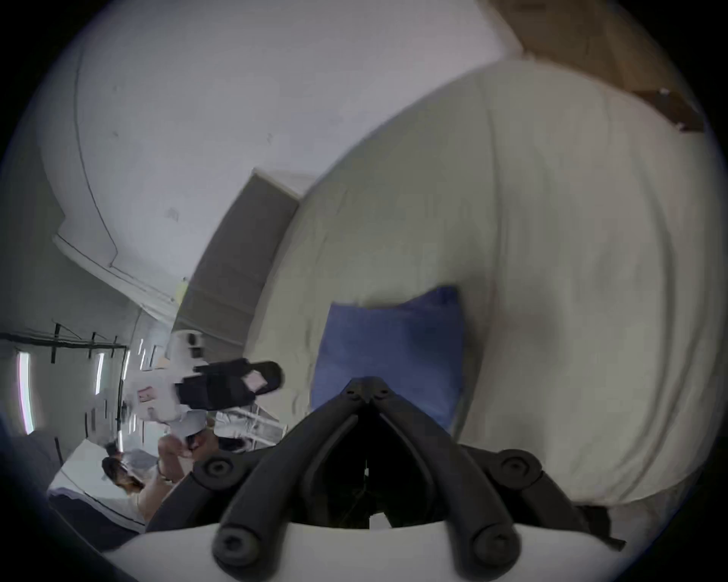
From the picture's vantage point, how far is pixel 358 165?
734 millimetres

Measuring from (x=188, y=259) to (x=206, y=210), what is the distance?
1.072 m

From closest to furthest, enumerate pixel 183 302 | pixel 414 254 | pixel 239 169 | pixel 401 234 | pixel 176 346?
pixel 176 346 < pixel 414 254 < pixel 401 234 < pixel 183 302 < pixel 239 169

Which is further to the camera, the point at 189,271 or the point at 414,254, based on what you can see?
the point at 189,271

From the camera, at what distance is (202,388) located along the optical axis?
16.2cm

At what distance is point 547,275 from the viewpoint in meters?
0.163

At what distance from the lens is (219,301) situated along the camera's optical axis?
0.830 metres

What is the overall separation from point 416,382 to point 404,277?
0.526 ft

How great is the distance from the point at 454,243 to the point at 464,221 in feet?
0.124

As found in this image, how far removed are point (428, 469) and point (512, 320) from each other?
0.607ft

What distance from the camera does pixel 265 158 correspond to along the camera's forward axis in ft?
3.433

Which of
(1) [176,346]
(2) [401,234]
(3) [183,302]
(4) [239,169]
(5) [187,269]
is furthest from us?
(5) [187,269]

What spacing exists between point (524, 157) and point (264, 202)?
3.976 ft

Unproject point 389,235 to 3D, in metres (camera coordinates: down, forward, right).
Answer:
(-0.105, 0.392, 0.047)

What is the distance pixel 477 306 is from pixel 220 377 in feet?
0.929

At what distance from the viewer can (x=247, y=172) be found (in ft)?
3.764

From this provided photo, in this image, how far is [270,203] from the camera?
1.101 meters

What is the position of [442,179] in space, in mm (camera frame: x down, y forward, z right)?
(-203, 340, 143)

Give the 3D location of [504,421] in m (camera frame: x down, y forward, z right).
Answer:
(0.117, 0.143, 0.126)

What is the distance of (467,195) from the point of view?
28.1 cm

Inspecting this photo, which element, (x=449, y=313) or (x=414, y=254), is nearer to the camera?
(x=449, y=313)

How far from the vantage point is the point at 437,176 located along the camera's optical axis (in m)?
0.355

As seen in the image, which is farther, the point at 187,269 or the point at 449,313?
the point at 187,269
